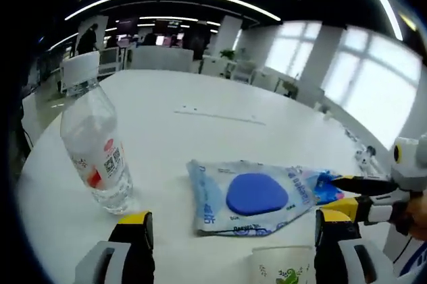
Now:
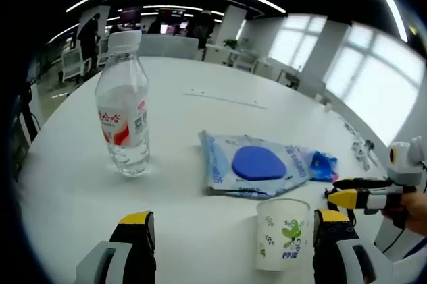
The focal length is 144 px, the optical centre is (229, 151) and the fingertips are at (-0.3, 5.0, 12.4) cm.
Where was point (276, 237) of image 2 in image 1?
out of view
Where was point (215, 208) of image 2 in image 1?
[208, 250]
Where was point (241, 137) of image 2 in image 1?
[237, 163]
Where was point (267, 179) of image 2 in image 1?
[266, 211]
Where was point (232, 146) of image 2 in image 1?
[227, 175]
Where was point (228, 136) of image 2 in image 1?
[222, 164]
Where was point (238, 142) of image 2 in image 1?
[234, 170]
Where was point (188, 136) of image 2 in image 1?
[178, 164]
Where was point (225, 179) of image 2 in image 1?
[218, 218]
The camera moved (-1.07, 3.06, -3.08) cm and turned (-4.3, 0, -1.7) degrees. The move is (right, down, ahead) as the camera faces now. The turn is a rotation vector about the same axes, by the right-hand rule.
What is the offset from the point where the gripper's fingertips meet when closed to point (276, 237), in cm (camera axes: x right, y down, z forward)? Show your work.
Match in image 1: out of view, so can't triangulate
Depth by eye ≈ 12.2 cm
Right of the camera ≈ 4.8 cm
Down from the camera ≈ 8.8 cm
From the fingertips = (right, down, depth) - fingertips = (4.8, 8.8, 12.2) - (-0.3, 5.0, 12.4) = (5.1, 3.8, -0.2) cm
Between the fingers? no
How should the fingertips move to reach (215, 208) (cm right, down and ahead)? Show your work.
Match in image 1: (208, 250)
Lens distortion: too large to triangulate
Depth by eye ≈ 17.9 cm
Right of the camera ≈ -1.8 cm
Down from the camera ≈ 7.4 cm
From the fingertips = (right, down, depth) - fingertips = (-1.8, 7.4, 17.9) - (-0.3, 5.0, 12.4) = (-1.5, 2.4, 5.5) cm
Between the fingers? no
